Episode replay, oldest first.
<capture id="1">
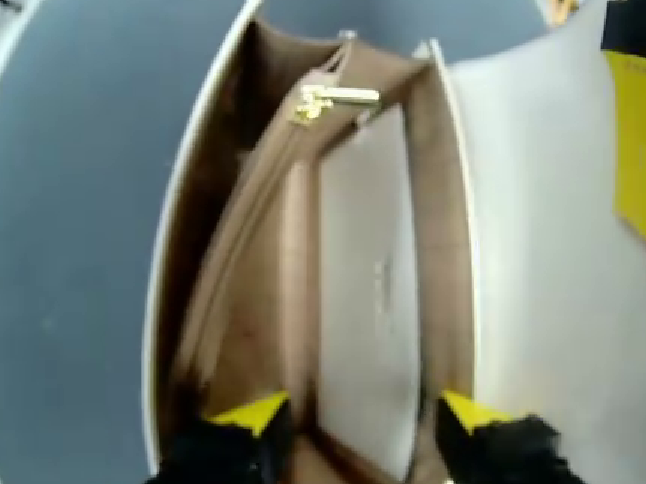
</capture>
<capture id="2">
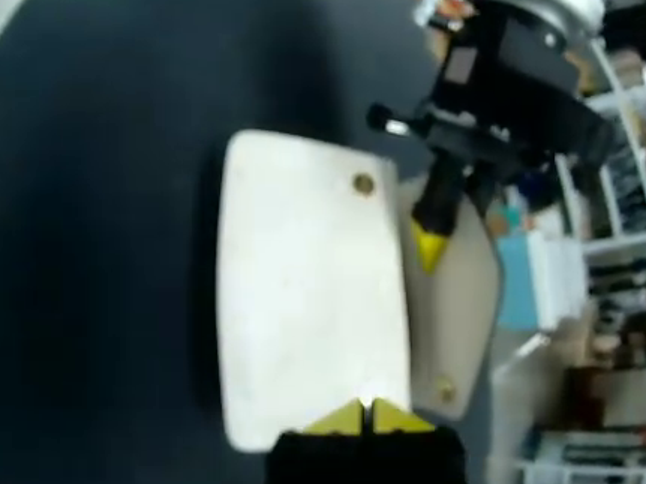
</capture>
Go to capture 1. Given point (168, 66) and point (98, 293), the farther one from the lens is point (168, 66).
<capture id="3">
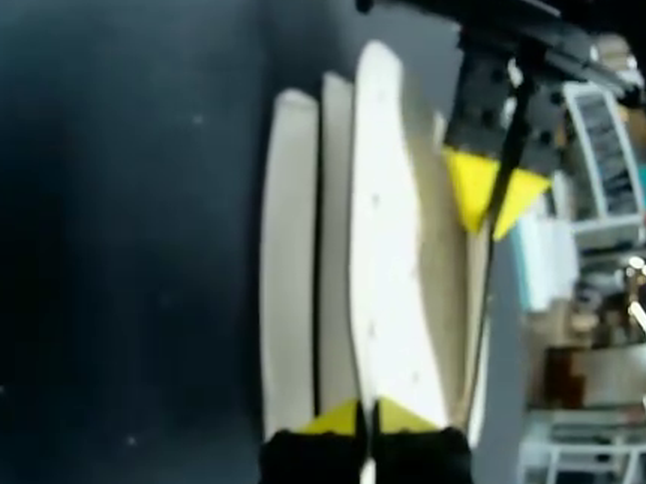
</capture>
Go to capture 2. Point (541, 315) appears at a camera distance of one thousand three hundred forty-four millimetres.
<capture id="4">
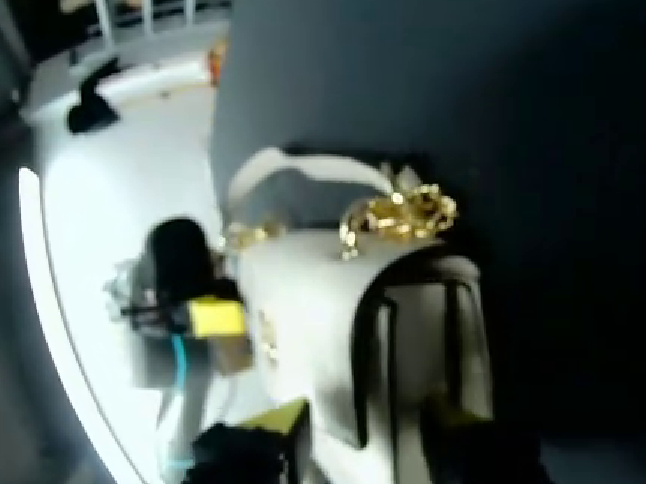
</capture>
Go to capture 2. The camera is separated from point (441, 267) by two hundred twenty millimetres.
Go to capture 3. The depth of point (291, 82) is one hundred sixty-nine millimetres.
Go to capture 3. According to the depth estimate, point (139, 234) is one hundred three millimetres from the camera.
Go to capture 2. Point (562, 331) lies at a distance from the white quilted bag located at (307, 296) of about four thousand three hundred eleven millimetres.
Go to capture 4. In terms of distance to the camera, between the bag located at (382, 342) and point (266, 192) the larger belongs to point (266, 192).
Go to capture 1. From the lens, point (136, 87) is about one hundred seventy-eight millimetres away.
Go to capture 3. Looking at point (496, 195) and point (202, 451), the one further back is point (496, 195).
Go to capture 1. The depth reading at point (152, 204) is one hundred seventy-four millimetres.
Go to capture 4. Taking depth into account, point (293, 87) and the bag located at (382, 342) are one hundred seventy millimetres apart.
